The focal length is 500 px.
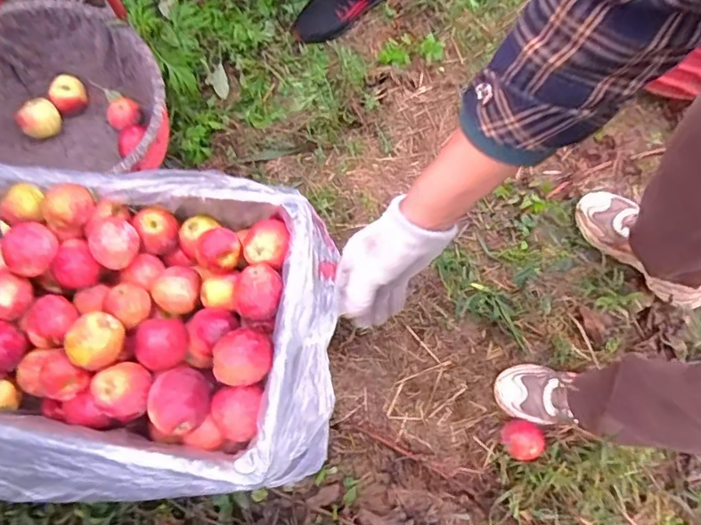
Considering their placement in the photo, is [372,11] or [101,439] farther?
[372,11]

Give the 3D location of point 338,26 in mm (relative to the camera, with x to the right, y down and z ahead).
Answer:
(-27, -506, 1065)

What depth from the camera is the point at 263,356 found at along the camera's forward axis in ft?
1.832

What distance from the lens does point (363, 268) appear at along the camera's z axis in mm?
442

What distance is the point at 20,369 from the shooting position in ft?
1.924

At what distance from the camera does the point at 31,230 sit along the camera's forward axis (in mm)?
608

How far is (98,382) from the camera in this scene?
21.71 inches

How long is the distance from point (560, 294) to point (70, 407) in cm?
79.9

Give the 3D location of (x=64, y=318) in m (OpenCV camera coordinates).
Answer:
(-0.365, 0.071, 0.605)

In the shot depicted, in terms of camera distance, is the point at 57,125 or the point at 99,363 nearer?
the point at 99,363

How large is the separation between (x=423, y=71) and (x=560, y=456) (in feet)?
2.478

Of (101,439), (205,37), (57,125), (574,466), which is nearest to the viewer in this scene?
(101,439)

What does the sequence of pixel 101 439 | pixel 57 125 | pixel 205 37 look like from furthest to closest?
pixel 205 37 → pixel 57 125 → pixel 101 439

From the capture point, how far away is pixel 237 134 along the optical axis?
3.287 feet

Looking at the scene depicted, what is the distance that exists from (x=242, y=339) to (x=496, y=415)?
1.640ft

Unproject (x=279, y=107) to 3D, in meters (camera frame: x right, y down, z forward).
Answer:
(-0.151, -0.328, 1.037)

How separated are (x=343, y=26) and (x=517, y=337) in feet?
2.389

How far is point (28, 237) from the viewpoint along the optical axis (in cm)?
60.3

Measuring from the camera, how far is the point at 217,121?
986mm

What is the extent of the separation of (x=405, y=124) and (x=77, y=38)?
2.139ft

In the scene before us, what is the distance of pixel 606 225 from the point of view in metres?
0.915

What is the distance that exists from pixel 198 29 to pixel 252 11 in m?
0.140

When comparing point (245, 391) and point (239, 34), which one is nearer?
point (245, 391)
